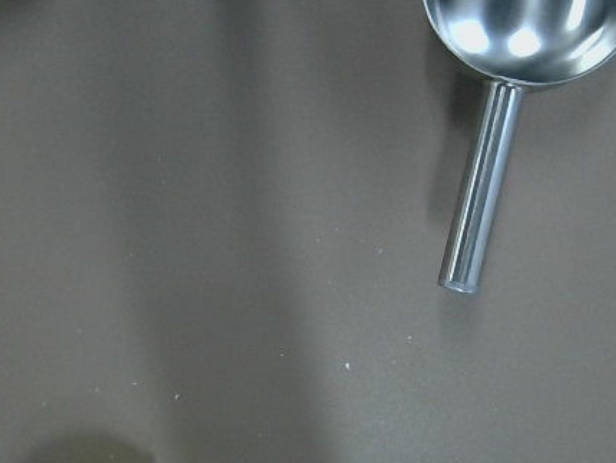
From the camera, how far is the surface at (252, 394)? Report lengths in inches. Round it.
15 inches
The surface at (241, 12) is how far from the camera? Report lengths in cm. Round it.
35 centimeters
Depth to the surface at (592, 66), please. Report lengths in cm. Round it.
29 centimeters
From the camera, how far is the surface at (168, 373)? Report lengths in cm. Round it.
38 centimeters
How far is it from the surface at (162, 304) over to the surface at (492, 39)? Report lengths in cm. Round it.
22 centimeters
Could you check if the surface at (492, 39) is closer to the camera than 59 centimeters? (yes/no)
yes
